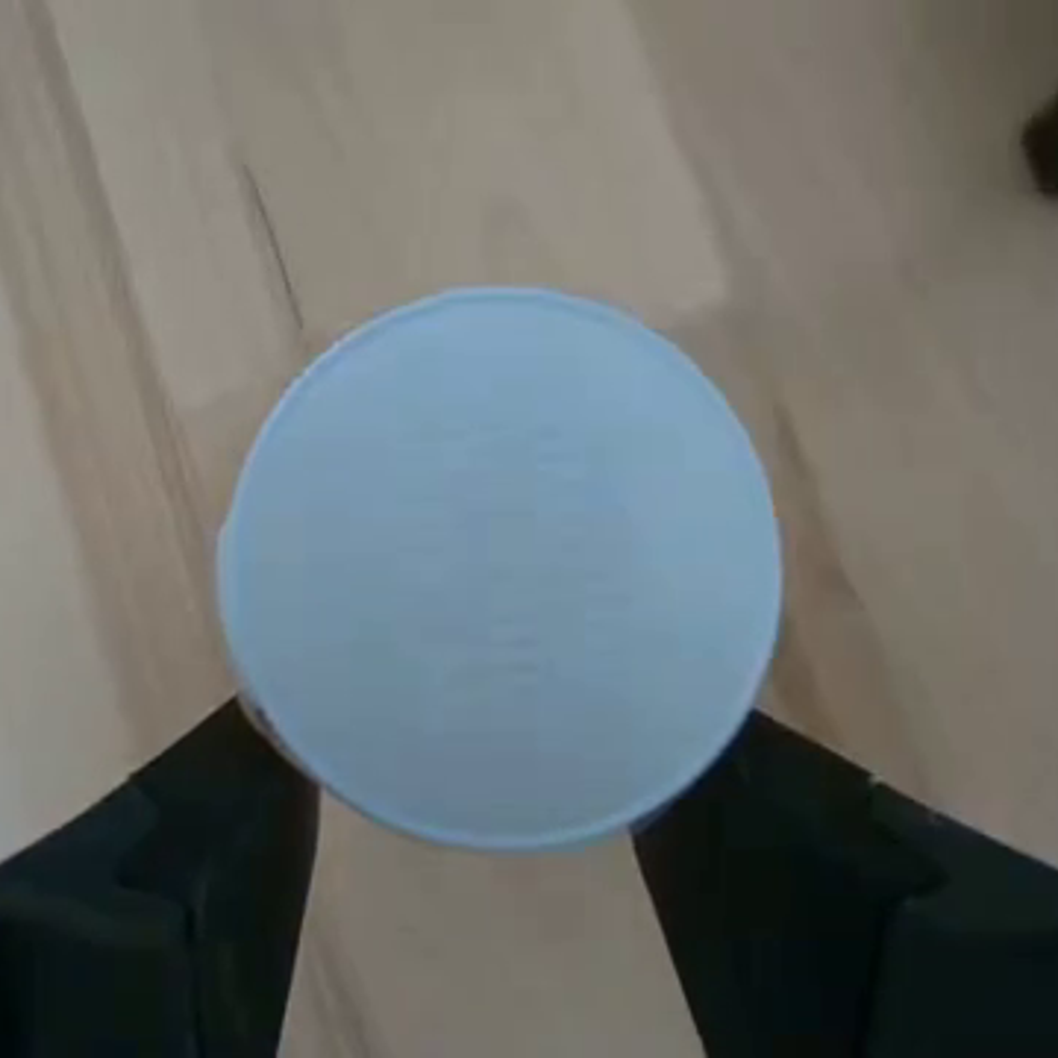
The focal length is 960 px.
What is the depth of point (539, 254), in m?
0.156
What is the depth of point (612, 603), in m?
0.074
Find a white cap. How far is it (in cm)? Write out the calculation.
Location: (504, 553)
Edges: (218, 568), (780, 568)
Apparent size = 780 − 218 = 562 px
Physical size ≈ 4.4 cm
Depth = focal length × physical size / apparent size = 960 × 4.4 / 562 = 7.5 cm
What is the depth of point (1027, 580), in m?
0.140
